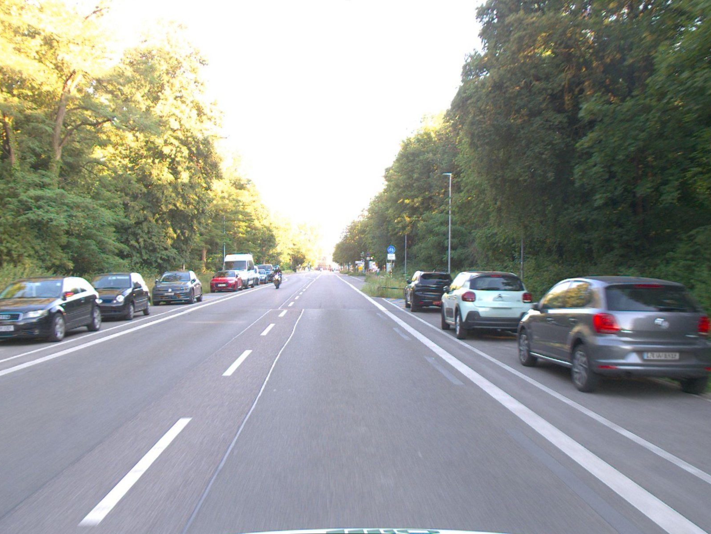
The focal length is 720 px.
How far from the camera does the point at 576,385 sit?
9.73 metres

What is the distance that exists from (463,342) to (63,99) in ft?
94.7

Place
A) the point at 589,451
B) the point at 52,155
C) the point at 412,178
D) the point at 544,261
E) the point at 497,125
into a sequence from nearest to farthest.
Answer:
the point at 589,451 < the point at 497,125 < the point at 544,261 < the point at 52,155 < the point at 412,178

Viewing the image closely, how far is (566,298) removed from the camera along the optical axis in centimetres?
1036

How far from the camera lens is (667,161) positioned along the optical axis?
65.2ft

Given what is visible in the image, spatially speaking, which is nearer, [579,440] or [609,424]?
[579,440]

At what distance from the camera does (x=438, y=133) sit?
66.6m

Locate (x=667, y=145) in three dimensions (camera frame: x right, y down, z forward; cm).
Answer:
(878, -325, 2032)

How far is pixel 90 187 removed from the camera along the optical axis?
41.9 m

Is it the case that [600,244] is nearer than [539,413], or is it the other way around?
[539,413]

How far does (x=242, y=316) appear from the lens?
22.4 m

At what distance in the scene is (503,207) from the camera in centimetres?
2627

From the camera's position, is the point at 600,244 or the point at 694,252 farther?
the point at 600,244

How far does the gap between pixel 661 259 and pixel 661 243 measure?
565 millimetres

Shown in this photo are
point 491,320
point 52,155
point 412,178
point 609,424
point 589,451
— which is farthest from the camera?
point 412,178

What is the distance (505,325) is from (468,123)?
9.62 m

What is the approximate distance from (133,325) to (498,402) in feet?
46.0

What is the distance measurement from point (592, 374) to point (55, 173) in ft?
109

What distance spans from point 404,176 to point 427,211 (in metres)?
6.97

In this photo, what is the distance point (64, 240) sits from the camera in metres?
37.1

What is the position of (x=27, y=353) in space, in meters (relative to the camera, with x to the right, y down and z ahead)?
(-6.21, 1.57, 13.52)

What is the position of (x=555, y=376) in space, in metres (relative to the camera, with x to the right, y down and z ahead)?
(2.90, 1.51, 10.49)

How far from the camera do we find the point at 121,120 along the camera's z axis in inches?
1360
